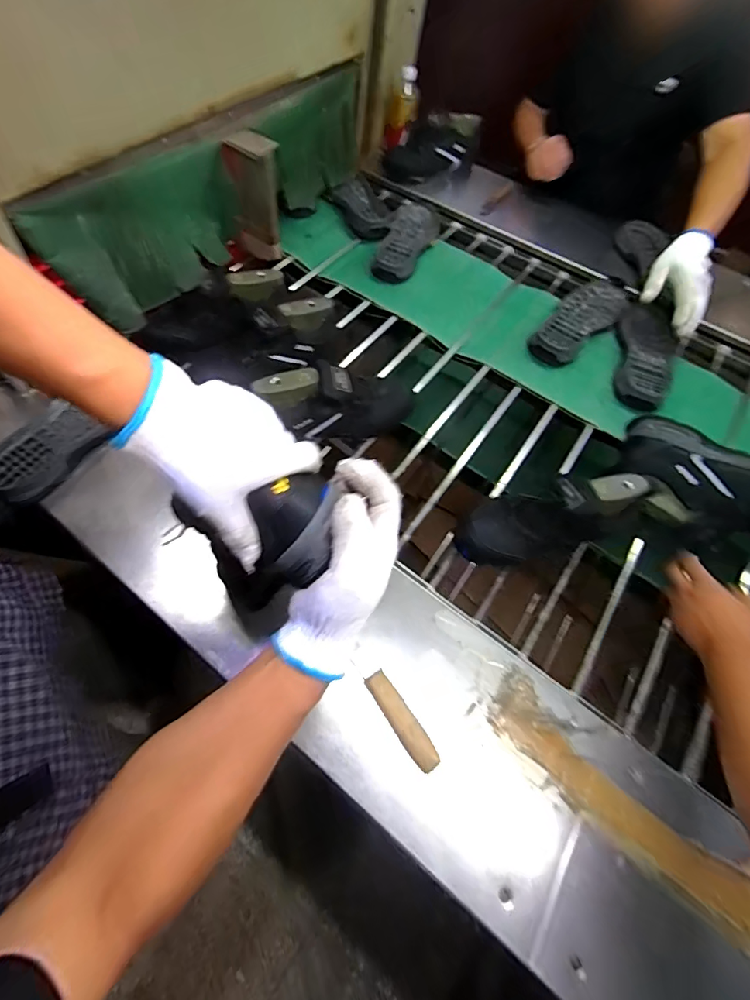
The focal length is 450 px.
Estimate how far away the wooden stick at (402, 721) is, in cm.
51.9
